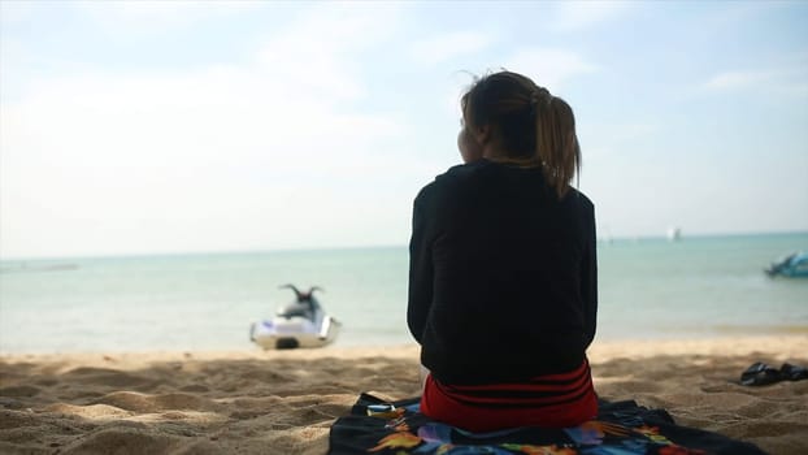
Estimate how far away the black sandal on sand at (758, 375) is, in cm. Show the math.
Opposite edges: (739, 381), (781, 374)
Physical size ≈ 27.1 cm
Apparent size = sqrt((781 - 739)^2 + (381 - 374)^2) = 43 px
Focal length ≈ 660 px
Depth = focal length * physical size / apparent size = 660 * 27.1 / 43 = 416.0 cm
